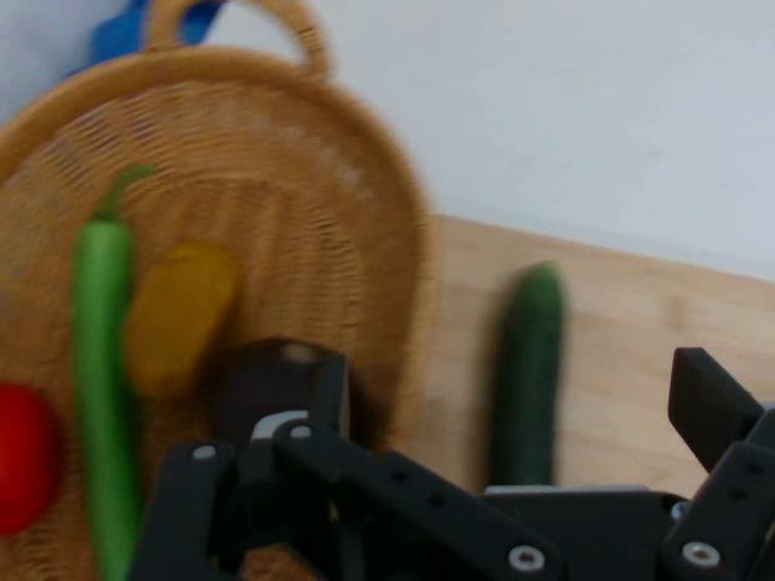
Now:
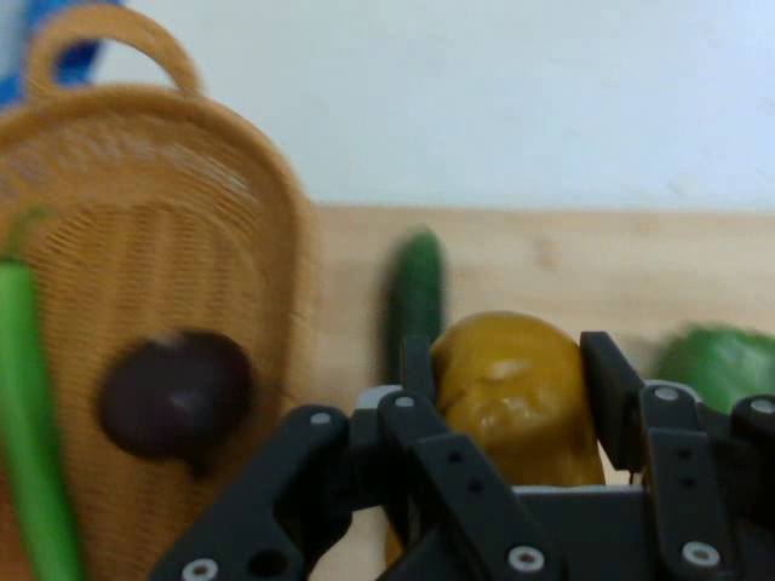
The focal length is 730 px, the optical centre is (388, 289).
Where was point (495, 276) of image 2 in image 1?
[620, 329]
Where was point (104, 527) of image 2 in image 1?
hidden
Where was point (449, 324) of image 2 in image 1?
[567, 374]
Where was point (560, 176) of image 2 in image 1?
[703, 228]
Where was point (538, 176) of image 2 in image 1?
[679, 224]
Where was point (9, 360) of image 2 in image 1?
[92, 326]
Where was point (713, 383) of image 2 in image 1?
out of view
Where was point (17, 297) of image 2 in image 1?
[111, 260]
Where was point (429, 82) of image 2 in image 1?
[572, 101]
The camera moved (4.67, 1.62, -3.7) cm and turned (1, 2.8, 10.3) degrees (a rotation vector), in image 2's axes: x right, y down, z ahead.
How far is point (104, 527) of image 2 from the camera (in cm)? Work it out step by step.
Same point in image 1: hidden, so can't triangulate
Estimated depth ≈ 41.8 cm
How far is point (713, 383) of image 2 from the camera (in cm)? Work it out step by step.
Same point in image 1: out of view, so can't triangulate
Estimated depth ≈ 37.4 cm
